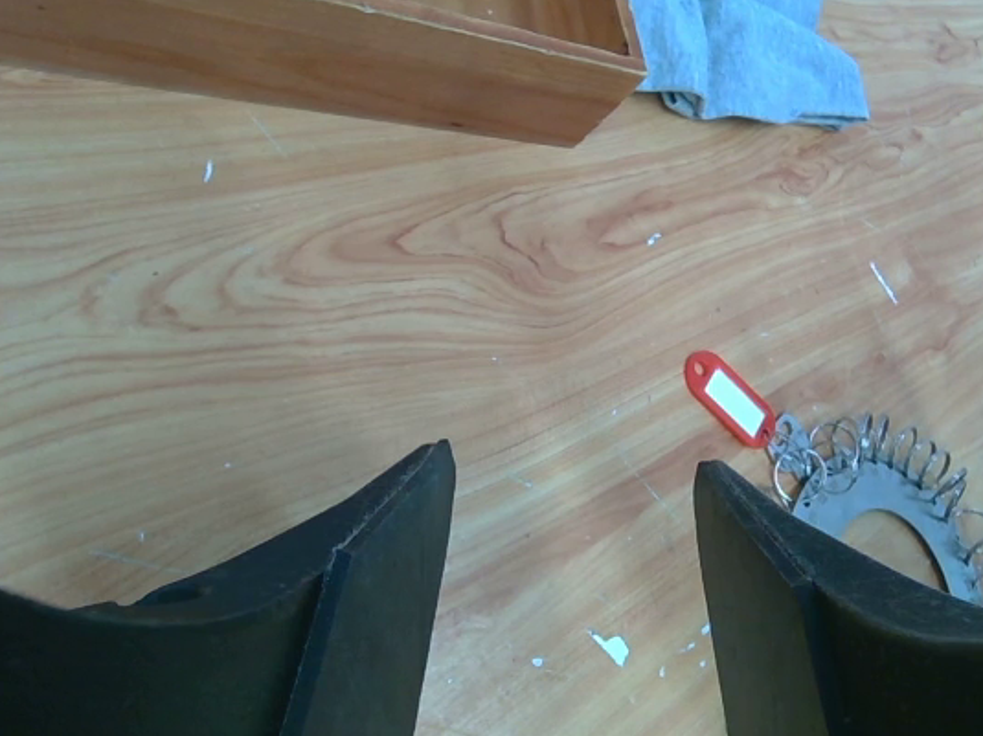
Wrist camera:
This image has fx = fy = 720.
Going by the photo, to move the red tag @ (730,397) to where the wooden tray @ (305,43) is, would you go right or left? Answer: left
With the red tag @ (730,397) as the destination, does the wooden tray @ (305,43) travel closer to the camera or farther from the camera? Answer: farther
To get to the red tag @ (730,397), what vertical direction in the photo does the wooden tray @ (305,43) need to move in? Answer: down
